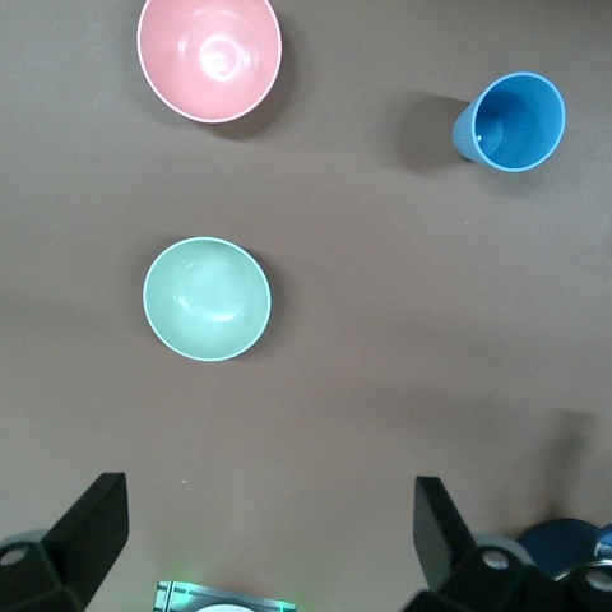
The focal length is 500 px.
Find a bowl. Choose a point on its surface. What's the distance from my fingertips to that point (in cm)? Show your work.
Where the fingertips would meet: at (275, 487), depth ≈ 16.4 cm
Bowl: at (209, 54), depth ≈ 50.1 cm
Ahead = object depth - fingertip depth = 50.1 - 16.4 = 33.7 cm
Right of the fingertips ≈ -8.9 cm
Down from the fingertips ≈ -31.9 cm
Total distance = √(ahead² + right² + down²) = √(33.7² + (-8.9)² + (-31.9)²) = 47.2 cm
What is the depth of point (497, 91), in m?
0.466
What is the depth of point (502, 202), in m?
0.555
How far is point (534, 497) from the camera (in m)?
0.654
